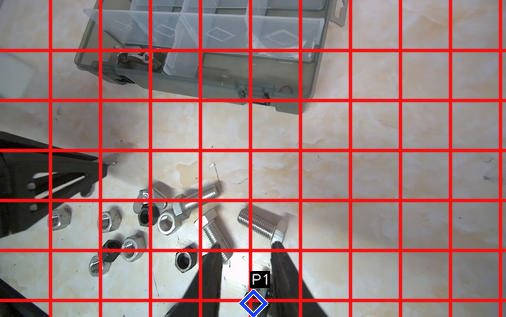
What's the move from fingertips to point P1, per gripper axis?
0.3 inches right, 4.3 inches down and 1.1 inches forward
